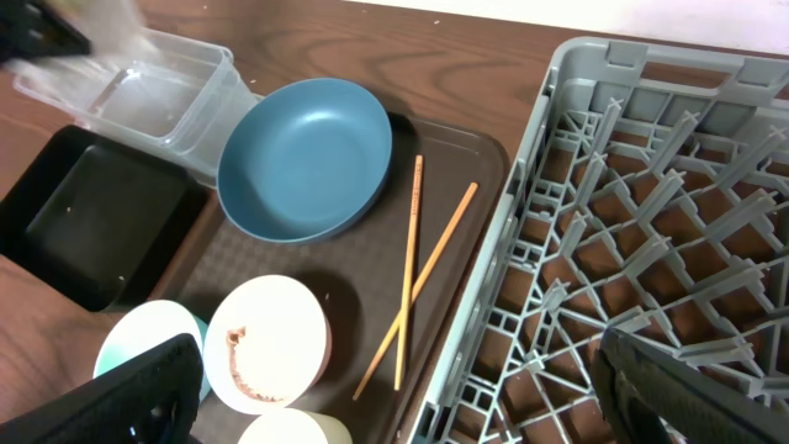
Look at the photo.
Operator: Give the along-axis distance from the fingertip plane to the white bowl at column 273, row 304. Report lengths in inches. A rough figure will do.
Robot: That'd be 10 inches.
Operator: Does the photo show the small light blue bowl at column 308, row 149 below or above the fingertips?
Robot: In the photo, the small light blue bowl at column 308, row 149 is above the fingertips.
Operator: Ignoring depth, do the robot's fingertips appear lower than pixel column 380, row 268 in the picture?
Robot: Yes.
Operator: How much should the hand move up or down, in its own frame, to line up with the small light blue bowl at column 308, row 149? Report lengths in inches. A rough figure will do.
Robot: It's 2 inches down.
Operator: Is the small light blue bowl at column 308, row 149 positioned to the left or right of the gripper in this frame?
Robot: Left, as far as I can tell.
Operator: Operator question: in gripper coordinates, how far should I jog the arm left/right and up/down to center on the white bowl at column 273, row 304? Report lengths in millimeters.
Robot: It's 120 millimeters left and 171 millimeters down in the gripper's frame.
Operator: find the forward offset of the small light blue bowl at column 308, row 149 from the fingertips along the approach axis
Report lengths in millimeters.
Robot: 403 millimeters ahead.
